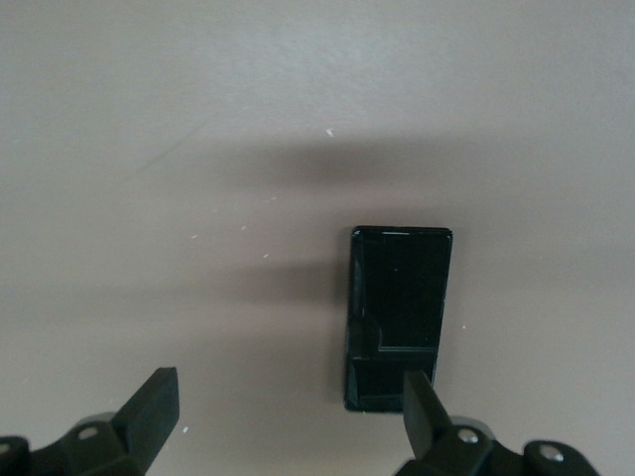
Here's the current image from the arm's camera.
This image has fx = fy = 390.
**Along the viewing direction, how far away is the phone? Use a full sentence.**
Looking through the camera, the phone is about 283 millimeters away.

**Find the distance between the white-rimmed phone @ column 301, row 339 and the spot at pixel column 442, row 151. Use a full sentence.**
I don't see the white-rimmed phone anywhere in the frame.

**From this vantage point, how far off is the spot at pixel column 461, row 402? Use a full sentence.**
In this image, the depth of the spot at pixel column 461, row 402 is roughly 324 millimeters.

